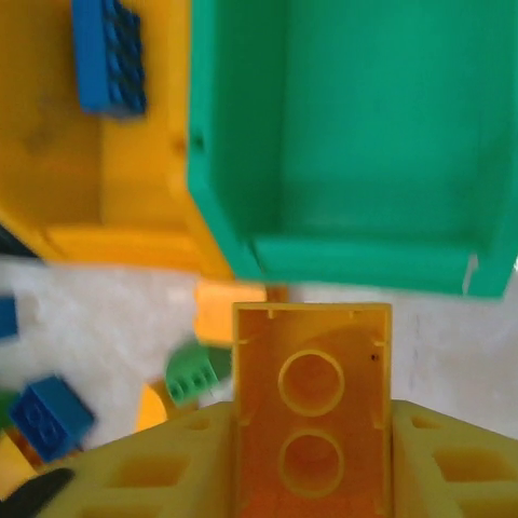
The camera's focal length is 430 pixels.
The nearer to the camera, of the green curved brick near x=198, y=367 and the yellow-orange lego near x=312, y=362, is the yellow-orange lego.
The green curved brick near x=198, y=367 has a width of 4 centimetres.
